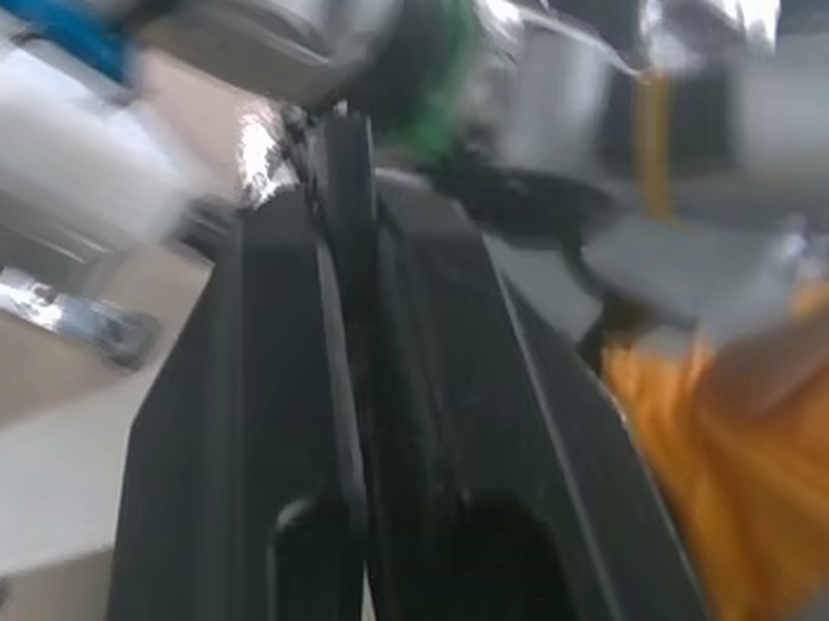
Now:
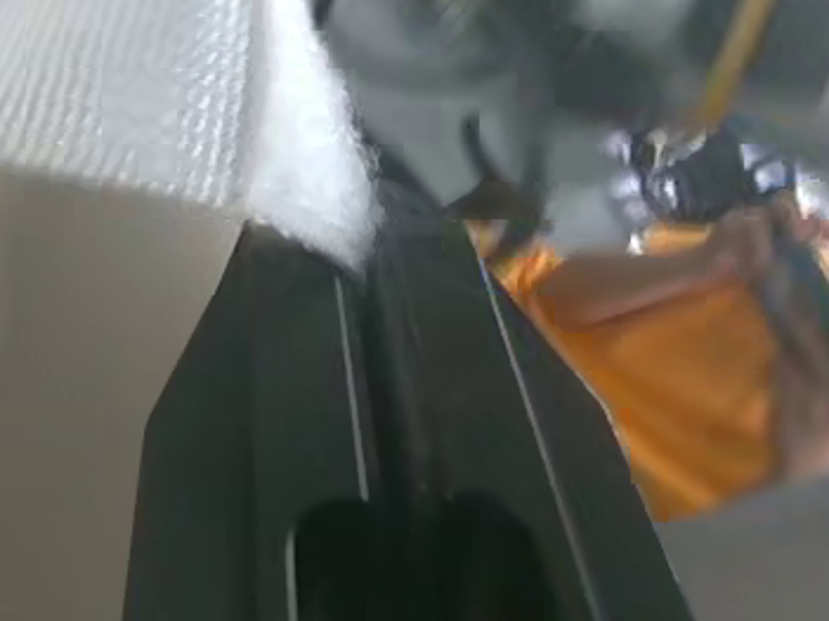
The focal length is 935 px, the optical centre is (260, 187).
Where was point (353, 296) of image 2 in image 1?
on the gripper
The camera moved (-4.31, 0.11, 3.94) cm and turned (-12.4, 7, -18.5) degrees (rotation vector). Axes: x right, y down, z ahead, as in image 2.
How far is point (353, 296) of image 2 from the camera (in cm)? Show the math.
Match in image 1: it moves with the camera, so can't triangulate
Depth: about 7.0 cm
